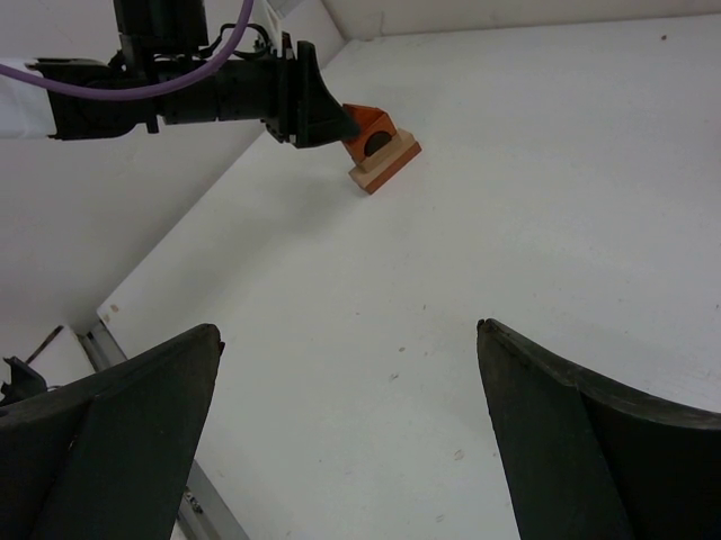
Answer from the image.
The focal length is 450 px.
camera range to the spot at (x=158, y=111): 14.9 inches
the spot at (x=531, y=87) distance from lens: 21.3 inches
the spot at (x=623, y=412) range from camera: 2.8 inches
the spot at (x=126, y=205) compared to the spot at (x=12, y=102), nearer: the spot at (x=12, y=102)
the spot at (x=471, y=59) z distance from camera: 25.1 inches
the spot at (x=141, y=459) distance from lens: 3.8 inches
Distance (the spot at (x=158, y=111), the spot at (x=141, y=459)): 14.1 inches
